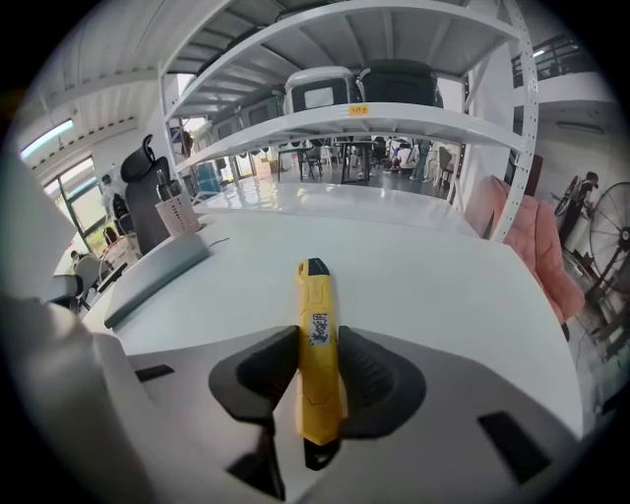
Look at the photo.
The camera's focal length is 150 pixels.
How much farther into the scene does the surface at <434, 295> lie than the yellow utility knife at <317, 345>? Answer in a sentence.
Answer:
It's 3.6cm deeper.
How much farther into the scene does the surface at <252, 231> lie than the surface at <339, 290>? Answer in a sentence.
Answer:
It's 11.8cm deeper.
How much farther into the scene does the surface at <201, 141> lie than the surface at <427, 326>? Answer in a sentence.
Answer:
It's 69.7cm deeper.
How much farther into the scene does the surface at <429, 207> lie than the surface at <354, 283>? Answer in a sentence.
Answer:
It's 60.3cm deeper.
